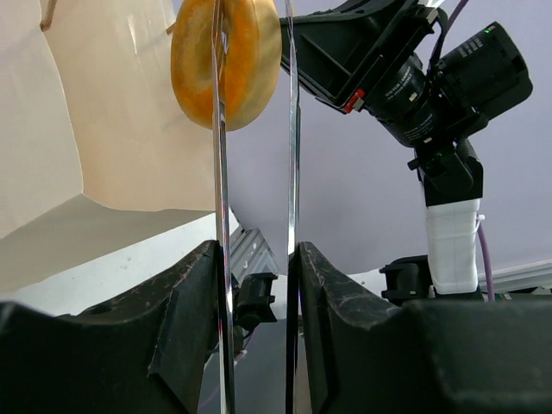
Between the surface at <435, 117> and the surface at <270, 130>, the distance is fifty-one centimetres.
The picture puts the surface at <523, 195> at a depth of sixty-eight centimetres.
The surface at <270, 130> appears at a camera distance of seventy-nine centimetres.
